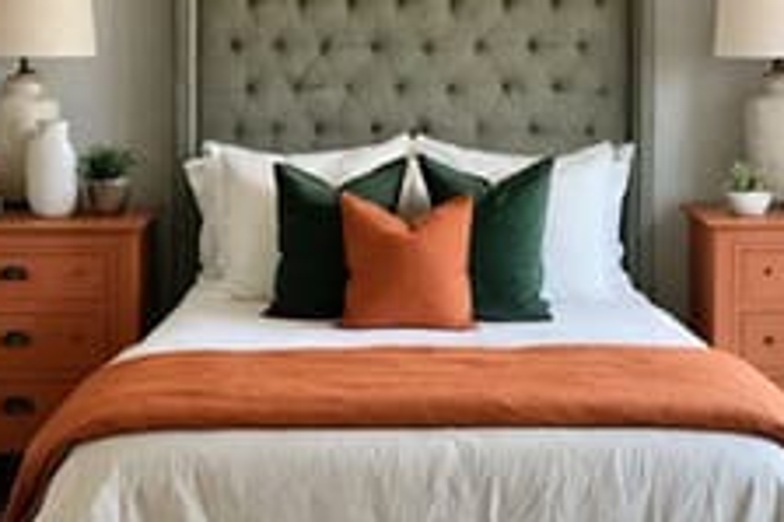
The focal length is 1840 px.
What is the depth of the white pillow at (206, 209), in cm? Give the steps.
Edges: (198, 154), (217, 276)
Real size ≈ 36.4 cm
Size in the image = sqrt((217 - 198)^2 + (276 - 154)^2) = 123 px
Depth = focal length * real size / size in the image = 1840 * 36.4 / 123 = 544.5 cm
